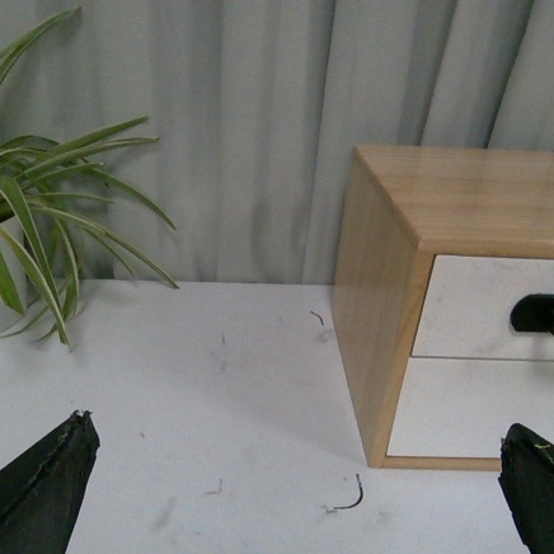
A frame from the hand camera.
The distance separating the drawer at (472,295) from the fingertips is 28 centimetres.
